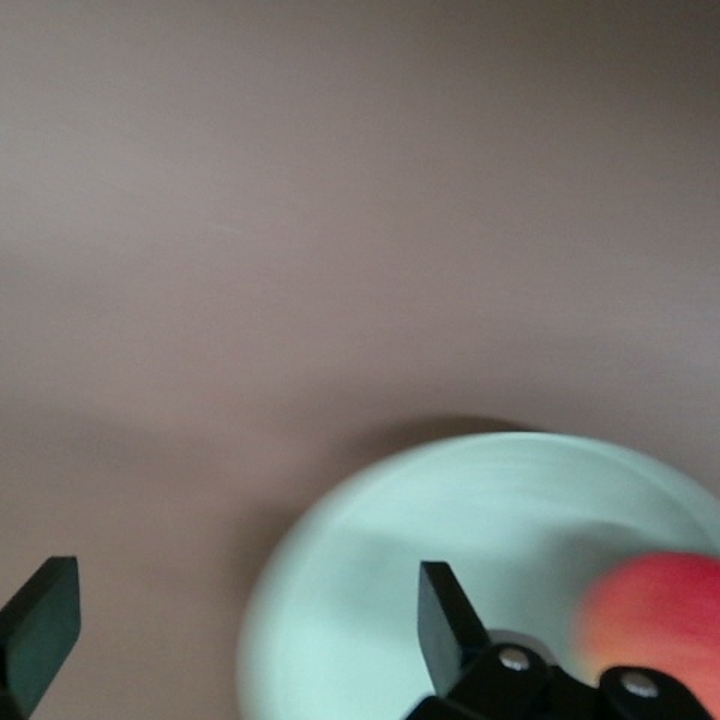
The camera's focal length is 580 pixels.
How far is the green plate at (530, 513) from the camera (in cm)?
25.8
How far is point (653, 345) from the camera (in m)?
0.256
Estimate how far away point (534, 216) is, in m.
0.254
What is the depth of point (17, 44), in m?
0.262
